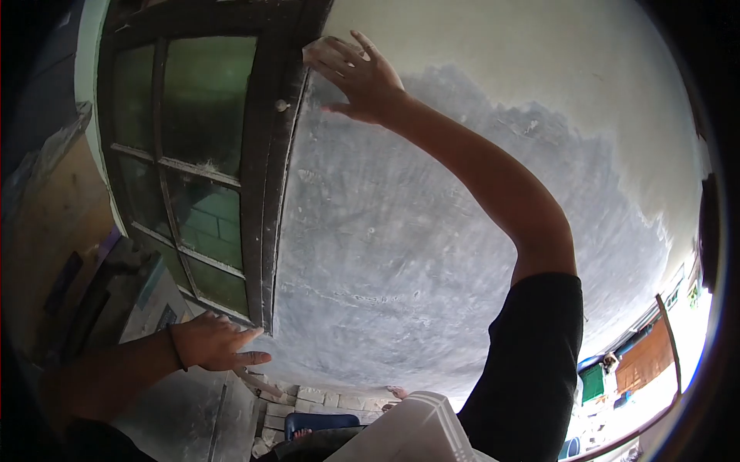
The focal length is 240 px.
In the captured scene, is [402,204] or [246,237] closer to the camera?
[402,204]

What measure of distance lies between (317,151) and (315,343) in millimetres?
838

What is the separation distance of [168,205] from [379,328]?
0.819 m

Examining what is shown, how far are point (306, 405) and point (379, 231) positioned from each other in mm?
1678

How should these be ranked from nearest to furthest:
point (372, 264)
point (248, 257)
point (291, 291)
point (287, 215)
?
point (287, 215) < point (372, 264) < point (248, 257) < point (291, 291)

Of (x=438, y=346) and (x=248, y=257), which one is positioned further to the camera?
(x=438, y=346)

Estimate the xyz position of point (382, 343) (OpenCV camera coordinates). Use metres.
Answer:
(0.104, 0.436, 0.866)

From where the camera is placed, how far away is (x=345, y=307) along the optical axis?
2.380 ft

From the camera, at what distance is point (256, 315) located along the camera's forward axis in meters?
0.873

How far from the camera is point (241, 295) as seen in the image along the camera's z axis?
80.2 centimetres

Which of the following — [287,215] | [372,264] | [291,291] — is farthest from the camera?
[291,291]

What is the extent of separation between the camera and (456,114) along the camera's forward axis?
331 millimetres

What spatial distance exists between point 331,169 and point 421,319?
0.562 meters

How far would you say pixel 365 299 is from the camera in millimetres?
680

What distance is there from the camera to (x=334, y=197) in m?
0.470

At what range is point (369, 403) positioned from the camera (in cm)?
154.7

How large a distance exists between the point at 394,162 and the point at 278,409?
1.832 m

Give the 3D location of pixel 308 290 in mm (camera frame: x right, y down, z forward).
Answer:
(-147, 172, 690)

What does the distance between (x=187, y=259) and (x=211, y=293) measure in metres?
0.233

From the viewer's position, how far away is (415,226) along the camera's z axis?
48.7cm

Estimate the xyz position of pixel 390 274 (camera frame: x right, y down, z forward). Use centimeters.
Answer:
(8.5, 10.4, 59.2)

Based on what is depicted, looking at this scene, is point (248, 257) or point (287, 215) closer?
point (287, 215)

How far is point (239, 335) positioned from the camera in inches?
11.74
